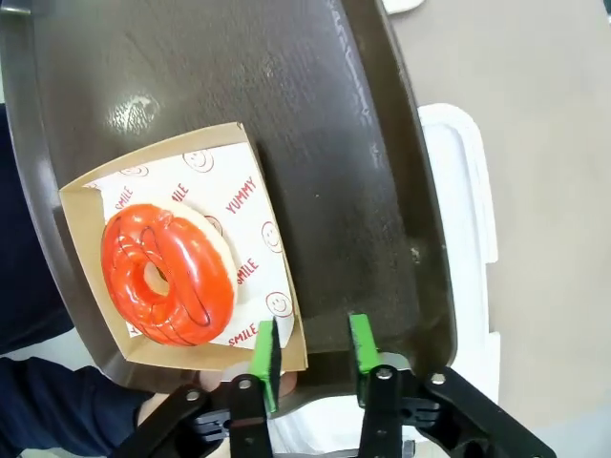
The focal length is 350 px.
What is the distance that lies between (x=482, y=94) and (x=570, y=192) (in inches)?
6.34

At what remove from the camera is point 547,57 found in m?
0.287

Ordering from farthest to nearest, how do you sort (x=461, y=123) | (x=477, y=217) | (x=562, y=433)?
(x=562, y=433) → (x=477, y=217) → (x=461, y=123)

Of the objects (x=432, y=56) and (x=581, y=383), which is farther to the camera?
(x=581, y=383)

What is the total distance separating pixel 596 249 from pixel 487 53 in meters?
0.283

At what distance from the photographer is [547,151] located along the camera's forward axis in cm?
31.9

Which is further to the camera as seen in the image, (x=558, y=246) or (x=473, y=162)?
(x=558, y=246)

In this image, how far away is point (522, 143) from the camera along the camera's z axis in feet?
1.065

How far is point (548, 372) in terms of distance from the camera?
39.5cm

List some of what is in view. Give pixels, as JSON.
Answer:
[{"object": "tray", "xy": [316, 143]}, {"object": "box", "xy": [205, 355]}]

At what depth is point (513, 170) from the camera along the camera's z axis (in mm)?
336

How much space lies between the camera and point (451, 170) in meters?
0.341

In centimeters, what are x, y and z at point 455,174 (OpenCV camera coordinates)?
(16.1, -6.3, 34.1)

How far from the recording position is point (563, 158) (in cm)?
31.7

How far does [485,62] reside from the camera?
1.010 ft

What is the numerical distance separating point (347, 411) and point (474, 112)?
1.423ft

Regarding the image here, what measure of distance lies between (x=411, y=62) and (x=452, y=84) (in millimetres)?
49

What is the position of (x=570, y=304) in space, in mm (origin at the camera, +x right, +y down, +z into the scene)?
(359, 96, 362)
